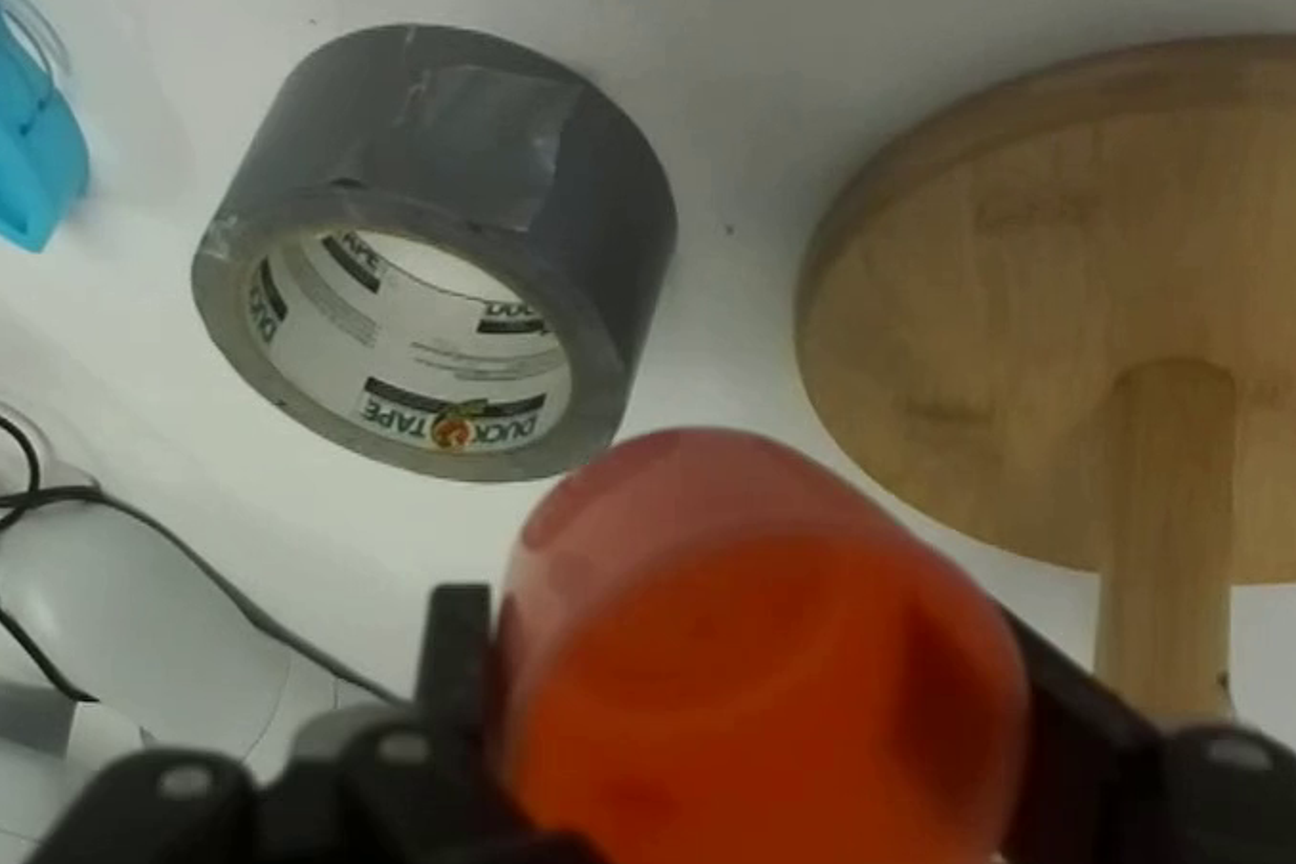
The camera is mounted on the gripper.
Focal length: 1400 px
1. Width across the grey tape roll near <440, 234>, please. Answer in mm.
91 mm
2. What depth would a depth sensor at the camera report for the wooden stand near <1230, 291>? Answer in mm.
261 mm
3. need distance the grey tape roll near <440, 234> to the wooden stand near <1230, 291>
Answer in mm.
148 mm
